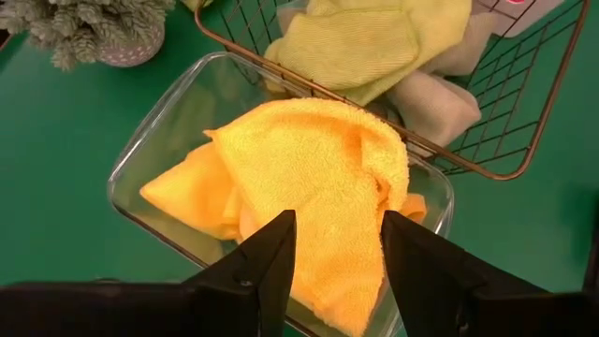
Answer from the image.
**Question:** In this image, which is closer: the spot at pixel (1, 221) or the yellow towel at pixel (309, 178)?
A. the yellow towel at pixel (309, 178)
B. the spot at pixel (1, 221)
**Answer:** A

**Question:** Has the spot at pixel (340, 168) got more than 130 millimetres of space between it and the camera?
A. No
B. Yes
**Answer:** B

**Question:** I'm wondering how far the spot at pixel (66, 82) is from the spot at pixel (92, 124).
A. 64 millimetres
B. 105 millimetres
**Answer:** A

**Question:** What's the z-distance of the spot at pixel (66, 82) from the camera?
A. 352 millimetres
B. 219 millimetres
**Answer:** A

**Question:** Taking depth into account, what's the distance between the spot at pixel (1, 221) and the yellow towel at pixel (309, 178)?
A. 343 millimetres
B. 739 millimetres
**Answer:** A

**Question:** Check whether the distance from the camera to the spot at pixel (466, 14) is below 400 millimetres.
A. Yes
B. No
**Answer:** A

